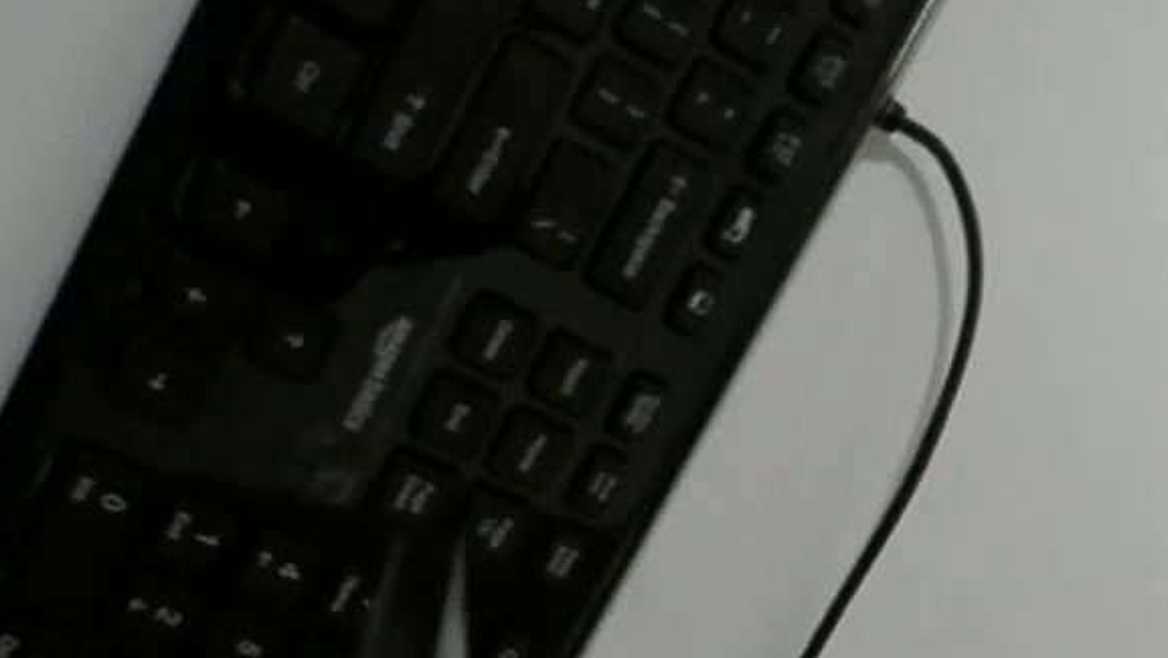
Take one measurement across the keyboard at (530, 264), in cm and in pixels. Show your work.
True size ≈ 13.5 cm
Opposite edges: (168, 65), (729, 374)
Size in pixels = √((729 - 168)² + (374 - 65)²) = 640 px
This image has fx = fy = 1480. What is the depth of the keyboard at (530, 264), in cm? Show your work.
Distance = focal length · true size / size in pixels = 1480 · 13.5 / 640 = 31.2 cm
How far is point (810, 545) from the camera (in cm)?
38.2
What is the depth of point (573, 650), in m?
0.344
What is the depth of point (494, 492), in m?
0.325
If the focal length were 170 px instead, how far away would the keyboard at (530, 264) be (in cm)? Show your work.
Distance = focal length · true size / size in pixels = 170 · 13.5 / 640 = 3.6 cm
